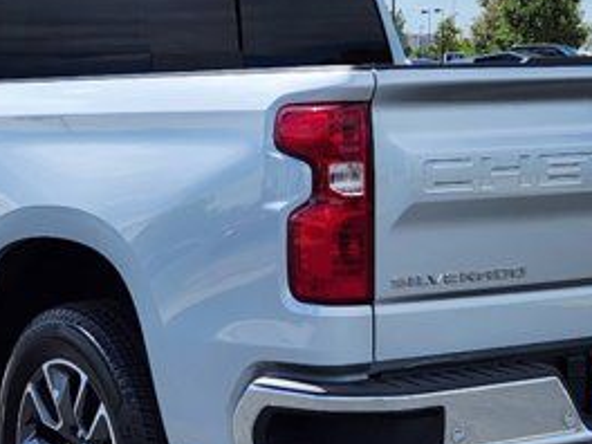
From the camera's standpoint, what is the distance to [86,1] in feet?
18.1

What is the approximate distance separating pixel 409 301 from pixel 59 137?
49.4 inches

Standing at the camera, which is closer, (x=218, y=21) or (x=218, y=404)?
(x=218, y=404)

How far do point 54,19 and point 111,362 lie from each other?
1620 mm

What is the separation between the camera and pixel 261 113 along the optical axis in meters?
3.78

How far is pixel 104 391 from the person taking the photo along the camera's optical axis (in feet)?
14.0

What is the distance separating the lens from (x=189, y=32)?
5764 millimetres

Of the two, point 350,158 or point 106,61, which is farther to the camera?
point 106,61

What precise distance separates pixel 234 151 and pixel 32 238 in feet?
3.09

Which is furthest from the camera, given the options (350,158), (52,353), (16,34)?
(16,34)

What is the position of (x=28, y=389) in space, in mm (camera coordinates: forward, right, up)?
(4633, -799, -498)

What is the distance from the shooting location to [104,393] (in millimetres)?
4283

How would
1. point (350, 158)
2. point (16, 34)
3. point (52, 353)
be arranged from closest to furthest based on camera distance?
point (350, 158) → point (52, 353) → point (16, 34)

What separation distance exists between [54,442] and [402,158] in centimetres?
154

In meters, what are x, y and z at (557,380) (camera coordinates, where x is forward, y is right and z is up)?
(3.87, 0.64, -0.39)

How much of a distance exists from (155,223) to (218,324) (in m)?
0.35

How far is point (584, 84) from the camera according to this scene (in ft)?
13.1

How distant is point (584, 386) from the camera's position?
4.06 m

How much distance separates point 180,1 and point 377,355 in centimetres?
241

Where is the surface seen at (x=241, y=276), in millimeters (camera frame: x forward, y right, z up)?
(3834, -135, -135)

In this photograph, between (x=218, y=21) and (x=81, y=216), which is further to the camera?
(x=218, y=21)

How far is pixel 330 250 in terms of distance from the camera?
3679 mm

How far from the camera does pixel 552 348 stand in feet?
13.1
